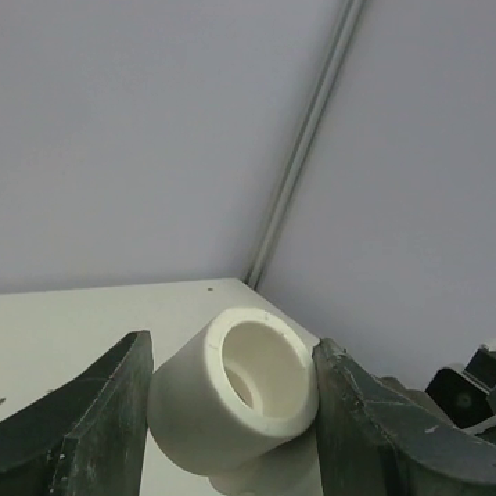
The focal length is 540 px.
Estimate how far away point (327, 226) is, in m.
0.913
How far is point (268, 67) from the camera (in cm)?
80.0
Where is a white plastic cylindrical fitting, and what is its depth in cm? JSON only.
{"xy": [234, 395], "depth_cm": 11.8}
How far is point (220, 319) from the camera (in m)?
0.127
